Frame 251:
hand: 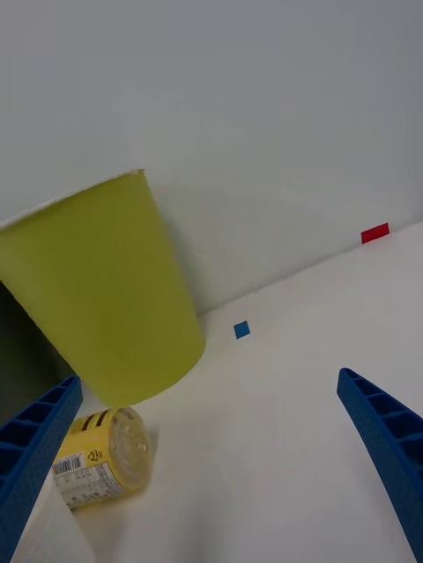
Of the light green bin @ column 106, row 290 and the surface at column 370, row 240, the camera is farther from the surface at column 370, row 240.
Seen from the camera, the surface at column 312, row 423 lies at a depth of 10 inches.
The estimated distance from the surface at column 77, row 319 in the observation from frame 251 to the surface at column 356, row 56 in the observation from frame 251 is 19 inches.
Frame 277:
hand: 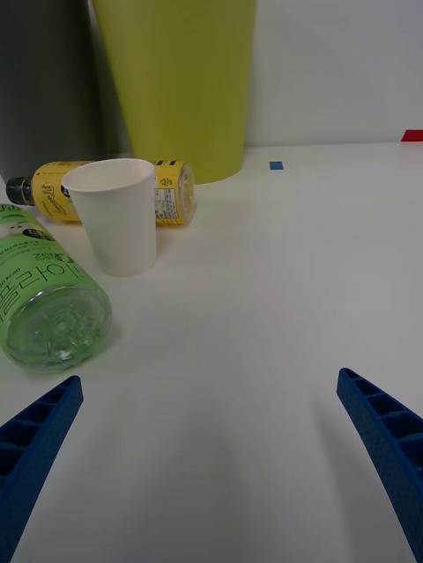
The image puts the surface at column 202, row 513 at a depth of 6 inches.
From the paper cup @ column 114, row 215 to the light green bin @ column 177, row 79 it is 9 inches.
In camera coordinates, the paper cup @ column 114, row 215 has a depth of 10 inches.
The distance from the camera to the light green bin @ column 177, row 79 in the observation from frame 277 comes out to 15 inches.
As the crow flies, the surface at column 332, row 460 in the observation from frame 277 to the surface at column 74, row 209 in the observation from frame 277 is 13 inches.
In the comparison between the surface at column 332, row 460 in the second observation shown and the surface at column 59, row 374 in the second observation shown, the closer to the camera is the surface at column 332, row 460 in the second observation shown.
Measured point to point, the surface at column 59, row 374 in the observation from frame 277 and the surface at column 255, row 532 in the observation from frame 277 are 6 inches apart.
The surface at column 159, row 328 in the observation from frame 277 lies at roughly 10 inches from the camera.
